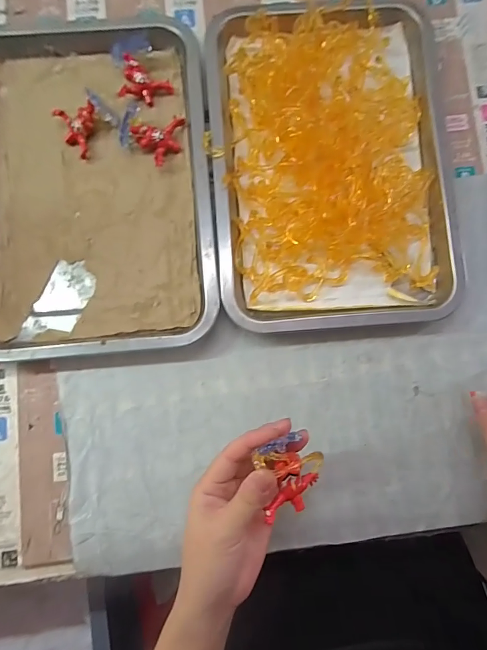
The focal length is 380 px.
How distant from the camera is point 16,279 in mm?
362

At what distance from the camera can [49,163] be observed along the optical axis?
387mm

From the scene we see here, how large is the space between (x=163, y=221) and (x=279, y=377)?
178 mm

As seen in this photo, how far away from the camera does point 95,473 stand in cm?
31.9

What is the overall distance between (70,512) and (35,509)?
0.029 metres

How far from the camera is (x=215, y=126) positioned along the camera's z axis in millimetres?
367

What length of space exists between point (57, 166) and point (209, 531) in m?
0.350

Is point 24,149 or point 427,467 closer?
point 427,467

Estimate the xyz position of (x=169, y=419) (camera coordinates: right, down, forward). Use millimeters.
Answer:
(-63, 84, 327)

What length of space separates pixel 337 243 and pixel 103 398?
0.807 feet

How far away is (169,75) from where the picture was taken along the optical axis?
39.9 centimetres

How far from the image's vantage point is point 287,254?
0.350 metres

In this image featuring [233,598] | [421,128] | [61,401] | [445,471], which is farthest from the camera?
[421,128]

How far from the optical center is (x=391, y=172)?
33.6cm

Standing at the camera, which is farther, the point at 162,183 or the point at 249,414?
the point at 162,183

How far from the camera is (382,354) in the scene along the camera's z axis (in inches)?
12.83

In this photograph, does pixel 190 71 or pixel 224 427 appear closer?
pixel 224 427

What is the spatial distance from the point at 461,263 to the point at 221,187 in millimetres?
221

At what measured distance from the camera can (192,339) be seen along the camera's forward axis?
32.2 centimetres

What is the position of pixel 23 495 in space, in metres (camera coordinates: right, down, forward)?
(-0.182, 0.145, 0.319)

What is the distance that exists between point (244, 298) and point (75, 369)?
160 millimetres

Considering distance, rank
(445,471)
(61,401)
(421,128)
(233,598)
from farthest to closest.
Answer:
(421,128)
(61,401)
(445,471)
(233,598)

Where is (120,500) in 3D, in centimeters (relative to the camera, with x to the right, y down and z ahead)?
(-10.2, 14.9, 31.2)
